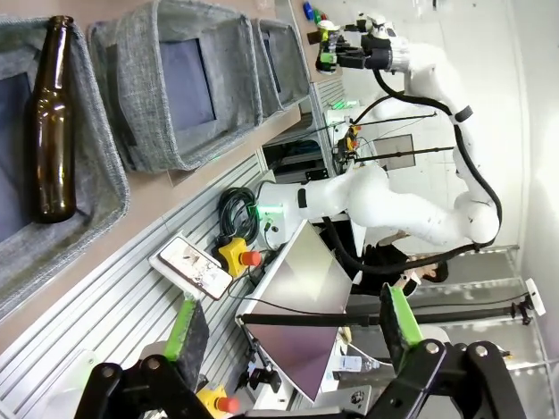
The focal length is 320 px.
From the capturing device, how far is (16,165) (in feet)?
0.81

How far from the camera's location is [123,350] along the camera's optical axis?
1.602 feet

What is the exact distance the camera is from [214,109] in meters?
0.58

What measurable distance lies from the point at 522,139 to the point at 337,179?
9.881ft

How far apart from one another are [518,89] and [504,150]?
2.189 ft

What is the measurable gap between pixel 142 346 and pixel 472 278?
3697 millimetres

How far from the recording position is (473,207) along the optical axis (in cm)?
72.6

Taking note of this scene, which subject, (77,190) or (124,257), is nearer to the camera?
(77,190)

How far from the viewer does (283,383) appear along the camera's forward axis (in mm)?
810

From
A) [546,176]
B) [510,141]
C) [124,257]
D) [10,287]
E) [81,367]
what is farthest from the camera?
[510,141]

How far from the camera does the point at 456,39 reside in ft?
8.18

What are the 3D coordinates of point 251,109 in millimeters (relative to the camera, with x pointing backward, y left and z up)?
(-594, 53, 190)

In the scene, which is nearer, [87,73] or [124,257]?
[87,73]

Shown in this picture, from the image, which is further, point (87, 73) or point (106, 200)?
point (106, 200)

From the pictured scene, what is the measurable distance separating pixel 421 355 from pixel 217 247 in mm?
733

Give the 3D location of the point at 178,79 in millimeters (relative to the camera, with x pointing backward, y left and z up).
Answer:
(-490, 167, 214)

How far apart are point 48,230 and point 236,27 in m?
0.46

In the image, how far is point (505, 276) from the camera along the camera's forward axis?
305.9 cm

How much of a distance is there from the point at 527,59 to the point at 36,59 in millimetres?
3496

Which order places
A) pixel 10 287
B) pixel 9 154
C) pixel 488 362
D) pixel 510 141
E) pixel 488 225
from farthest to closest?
1. pixel 510 141
2. pixel 488 225
3. pixel 9 154
4. pixel 10 287
5. pixel 488 362

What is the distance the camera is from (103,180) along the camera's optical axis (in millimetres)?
308

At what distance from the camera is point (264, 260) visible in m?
1.00

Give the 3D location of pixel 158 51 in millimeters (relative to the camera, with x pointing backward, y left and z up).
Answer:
(-303, 129, 170)
